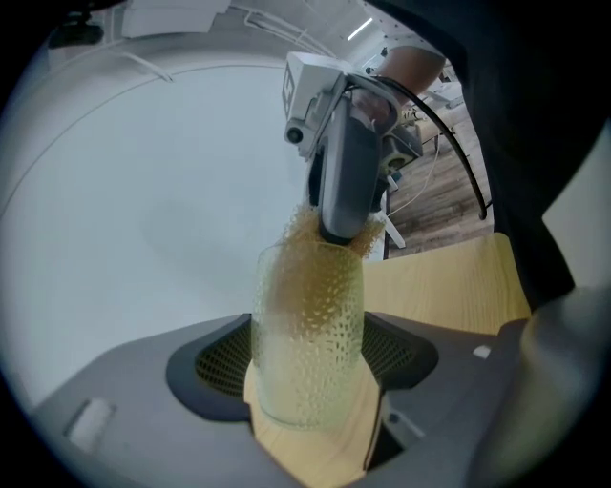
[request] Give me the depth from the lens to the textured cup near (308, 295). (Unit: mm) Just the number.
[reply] 71
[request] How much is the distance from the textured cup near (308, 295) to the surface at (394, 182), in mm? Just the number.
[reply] 2018
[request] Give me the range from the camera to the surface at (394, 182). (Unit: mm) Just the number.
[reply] 1546
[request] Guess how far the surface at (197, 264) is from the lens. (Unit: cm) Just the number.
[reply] 39.8
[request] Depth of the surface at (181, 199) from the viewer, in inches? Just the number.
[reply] 15.8
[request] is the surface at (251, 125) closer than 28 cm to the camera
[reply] No
